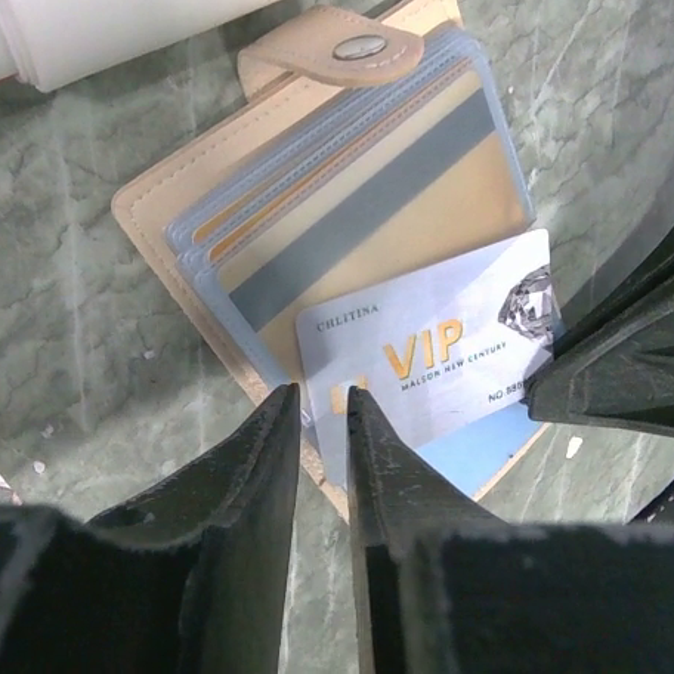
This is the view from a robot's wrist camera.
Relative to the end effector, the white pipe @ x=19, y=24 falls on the left.
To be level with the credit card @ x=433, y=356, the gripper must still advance 3 cm.
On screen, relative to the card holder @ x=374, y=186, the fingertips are lower.
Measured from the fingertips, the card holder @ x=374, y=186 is 5 cm away.
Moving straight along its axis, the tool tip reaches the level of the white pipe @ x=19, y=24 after 2 cm.
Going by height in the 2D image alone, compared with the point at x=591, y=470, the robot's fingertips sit higher.
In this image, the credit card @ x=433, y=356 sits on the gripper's right.
